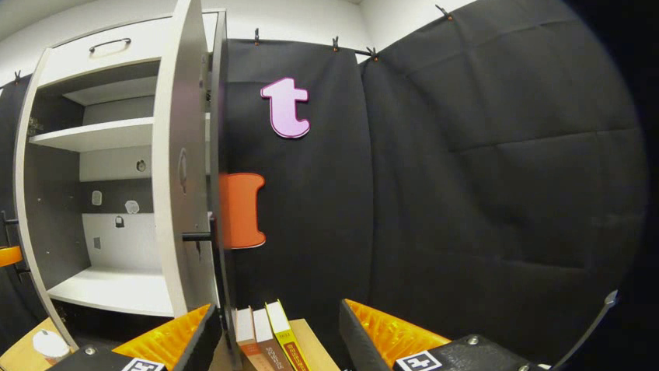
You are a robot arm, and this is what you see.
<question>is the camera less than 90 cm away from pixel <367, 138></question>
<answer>yes</answer>
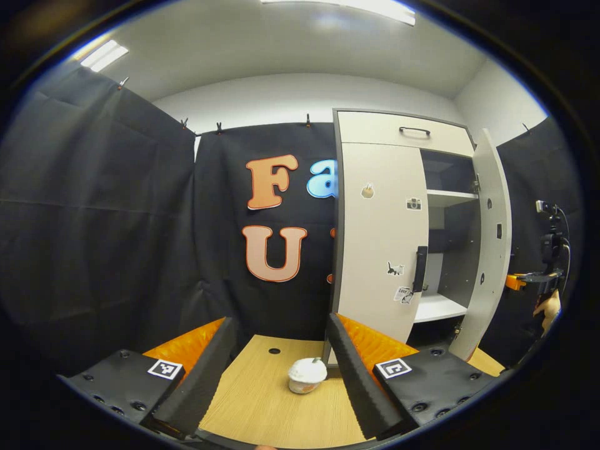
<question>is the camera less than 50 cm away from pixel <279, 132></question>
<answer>no</answer>
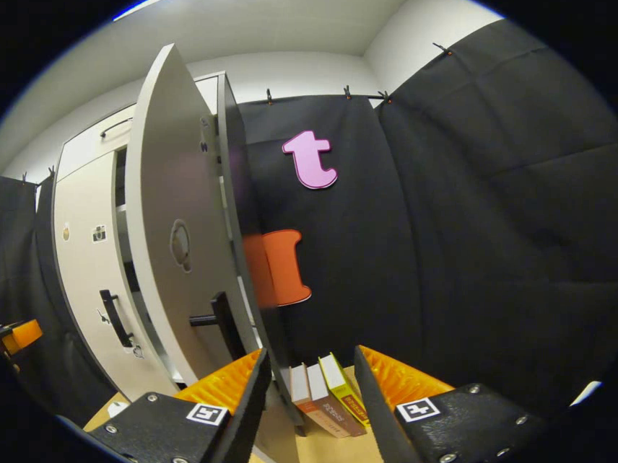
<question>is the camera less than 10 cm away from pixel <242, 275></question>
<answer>no</answer>
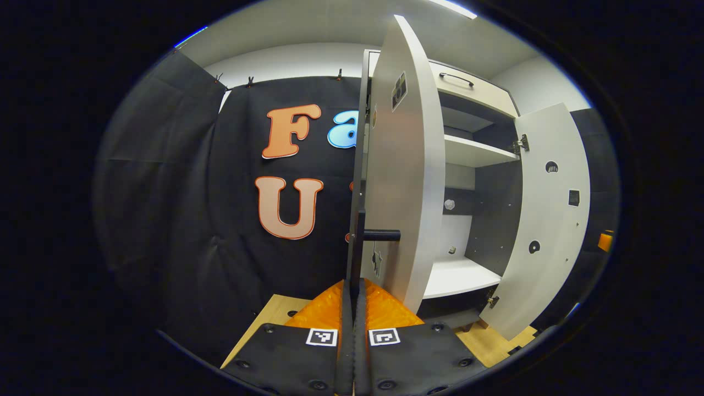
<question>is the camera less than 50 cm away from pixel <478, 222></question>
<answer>yes</answer>
